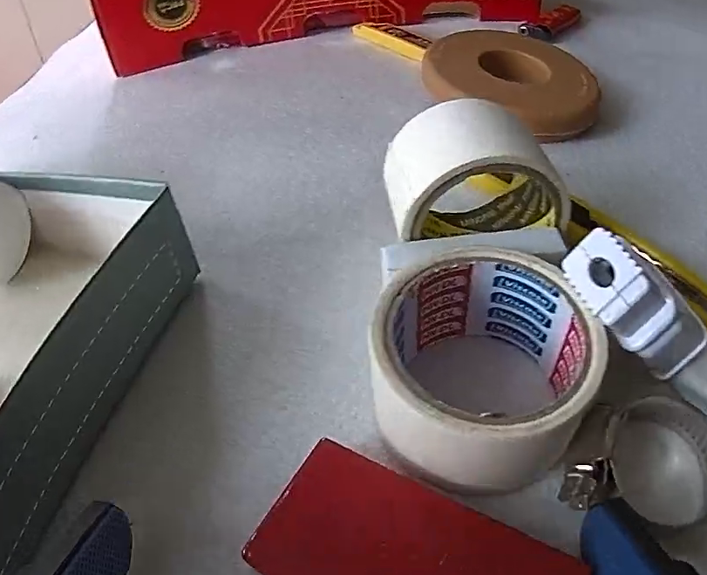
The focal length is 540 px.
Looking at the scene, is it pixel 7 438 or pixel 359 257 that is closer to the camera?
pixel 7 438

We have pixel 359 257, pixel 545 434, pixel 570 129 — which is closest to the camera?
pixel 545 434

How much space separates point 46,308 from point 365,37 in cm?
24.0

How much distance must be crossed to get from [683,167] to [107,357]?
0.764 ft

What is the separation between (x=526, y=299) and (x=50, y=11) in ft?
4.349

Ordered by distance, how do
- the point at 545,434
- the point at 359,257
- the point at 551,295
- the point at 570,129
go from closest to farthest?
the point at 545,434 → the point at 551,295 → the point at 359,257 → the point at 570,129

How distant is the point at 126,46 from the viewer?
0.971 ft

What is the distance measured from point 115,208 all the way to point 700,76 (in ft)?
1.109

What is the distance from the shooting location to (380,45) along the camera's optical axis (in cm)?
29.5

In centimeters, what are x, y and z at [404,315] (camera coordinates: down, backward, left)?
(0.6, -12.4, -1.2)

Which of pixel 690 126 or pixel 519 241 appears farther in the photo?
pixel 690 126

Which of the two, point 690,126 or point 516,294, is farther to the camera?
point 690,126

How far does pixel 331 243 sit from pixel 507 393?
76 millimetres

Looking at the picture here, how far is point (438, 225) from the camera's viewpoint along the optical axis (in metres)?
0.144

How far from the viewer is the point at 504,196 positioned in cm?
16.7

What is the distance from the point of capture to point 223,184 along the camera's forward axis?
20.7 cm

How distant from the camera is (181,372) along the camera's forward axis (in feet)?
0.475

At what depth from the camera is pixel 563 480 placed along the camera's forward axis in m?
0.112

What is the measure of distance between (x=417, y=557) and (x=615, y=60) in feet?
1.004

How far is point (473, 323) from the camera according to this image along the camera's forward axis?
0.467 feet

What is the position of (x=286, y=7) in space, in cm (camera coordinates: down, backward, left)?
(-17.6, -30.1, 4.1)

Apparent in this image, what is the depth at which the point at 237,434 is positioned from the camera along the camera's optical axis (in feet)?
0.426

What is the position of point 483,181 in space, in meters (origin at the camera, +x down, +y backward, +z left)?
(-0.038, -0.184, -0.046)
